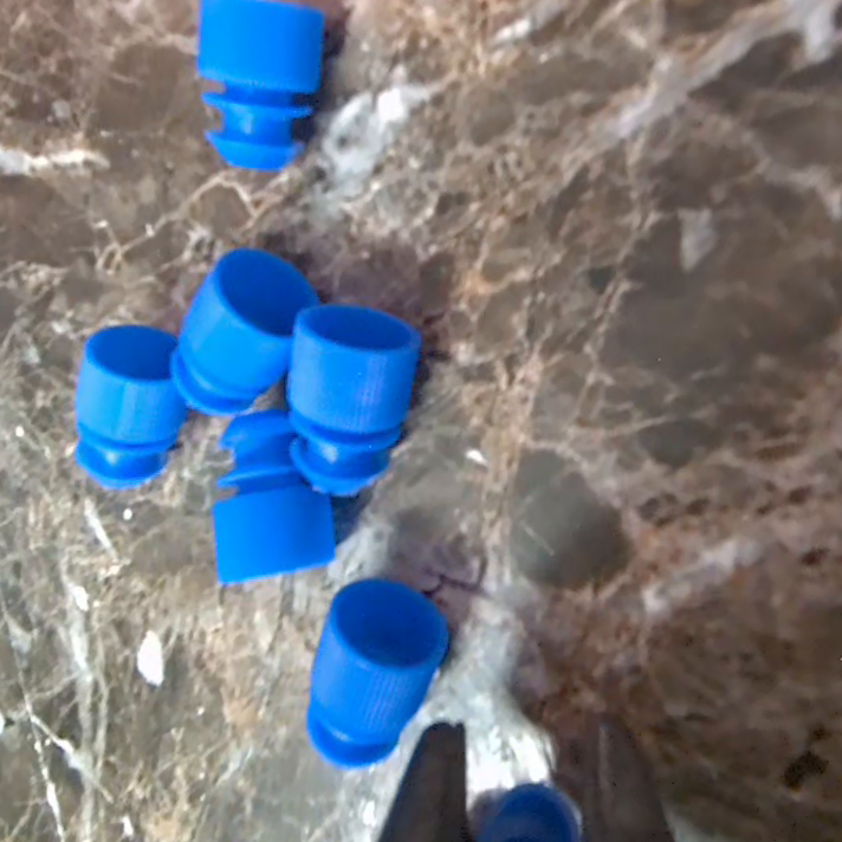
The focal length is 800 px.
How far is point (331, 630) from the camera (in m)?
0.098
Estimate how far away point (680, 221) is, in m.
0.092
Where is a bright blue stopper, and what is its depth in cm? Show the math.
Location: (124, 392)
Edge pixels: (130, 325), (130, 486)
Size in the image = 486 - 325 = 161 px
Real size ≈ 2.3 cm
Depth = focal length × real size / size in the image = 800 × 2.3 / 161 = 11.4 cm
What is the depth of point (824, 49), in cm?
8.5
